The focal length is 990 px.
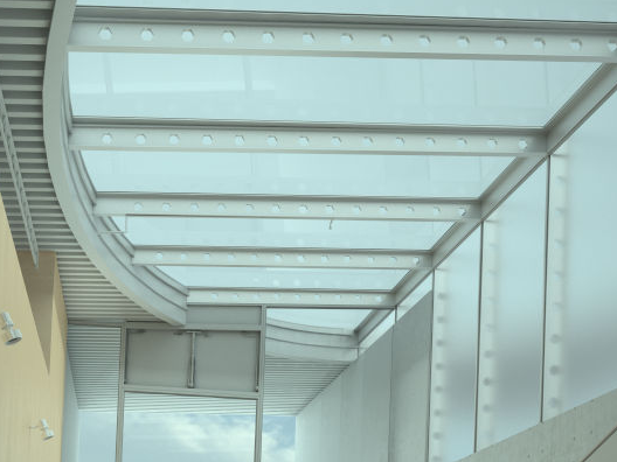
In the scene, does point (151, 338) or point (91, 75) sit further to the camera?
point (151, 338)

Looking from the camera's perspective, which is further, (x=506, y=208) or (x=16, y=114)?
(x=506, y=208)

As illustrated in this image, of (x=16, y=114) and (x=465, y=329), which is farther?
(x=465, y=329)

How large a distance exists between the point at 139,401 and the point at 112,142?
17.3ft

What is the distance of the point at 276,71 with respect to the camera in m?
9.17

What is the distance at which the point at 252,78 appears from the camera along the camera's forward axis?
9247mm

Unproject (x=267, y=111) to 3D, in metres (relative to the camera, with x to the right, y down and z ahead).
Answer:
(-0.39, -1.00, 9.81)

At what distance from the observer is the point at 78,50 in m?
8.12

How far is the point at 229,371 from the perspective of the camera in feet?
47.5

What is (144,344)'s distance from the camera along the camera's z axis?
47.2 feet

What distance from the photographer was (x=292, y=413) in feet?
47.2

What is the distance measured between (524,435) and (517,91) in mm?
3030

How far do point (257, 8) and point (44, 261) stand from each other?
14.5 feet

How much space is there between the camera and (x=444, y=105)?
995 centimetres

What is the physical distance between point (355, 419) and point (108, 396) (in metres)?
3.59

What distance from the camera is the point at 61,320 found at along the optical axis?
12.8m

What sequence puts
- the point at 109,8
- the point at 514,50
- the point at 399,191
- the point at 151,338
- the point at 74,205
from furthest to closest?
the point at 151,338 > the point at 399,191 > the point at 74,205 > the point at 514,50 > the point at 109,8

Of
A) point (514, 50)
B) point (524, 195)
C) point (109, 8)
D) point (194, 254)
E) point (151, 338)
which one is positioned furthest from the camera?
point (151, 338)

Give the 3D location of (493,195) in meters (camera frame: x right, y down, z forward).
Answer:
(1.98, -0.32, 11.78)

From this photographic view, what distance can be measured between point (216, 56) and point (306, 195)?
121 inches

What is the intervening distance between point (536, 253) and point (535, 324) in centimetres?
70

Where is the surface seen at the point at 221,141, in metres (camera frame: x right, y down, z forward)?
(-0.81, -0.77, 9.94)

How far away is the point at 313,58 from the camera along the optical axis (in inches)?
355
